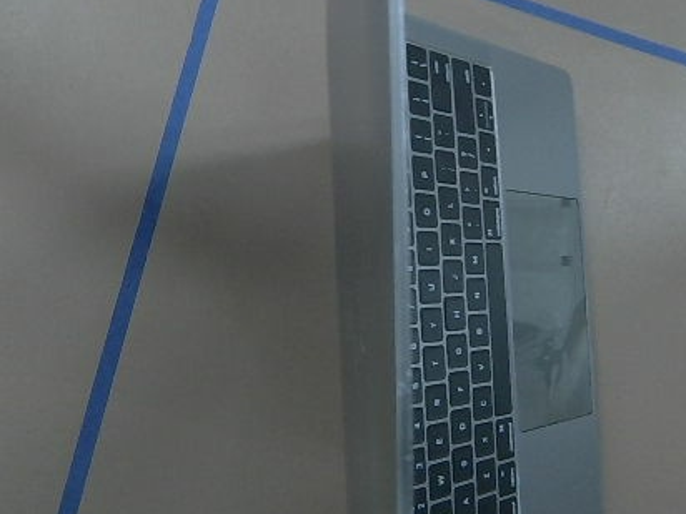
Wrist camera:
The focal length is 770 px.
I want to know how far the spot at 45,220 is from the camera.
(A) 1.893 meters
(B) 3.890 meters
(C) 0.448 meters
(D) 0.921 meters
(C) 0.448 meters
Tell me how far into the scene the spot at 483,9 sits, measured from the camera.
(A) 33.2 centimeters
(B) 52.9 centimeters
(B) 52.9 centimeters
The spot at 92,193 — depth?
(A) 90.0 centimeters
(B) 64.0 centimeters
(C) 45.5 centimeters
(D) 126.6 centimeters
(C) 45.5 centimeters
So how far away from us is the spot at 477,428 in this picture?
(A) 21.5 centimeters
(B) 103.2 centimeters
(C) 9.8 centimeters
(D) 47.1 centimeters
(D) 47.1 centimeters
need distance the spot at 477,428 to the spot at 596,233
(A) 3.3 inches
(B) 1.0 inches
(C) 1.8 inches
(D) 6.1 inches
(D) 6.1 inches
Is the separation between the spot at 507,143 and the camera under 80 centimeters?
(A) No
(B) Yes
(B) Yes
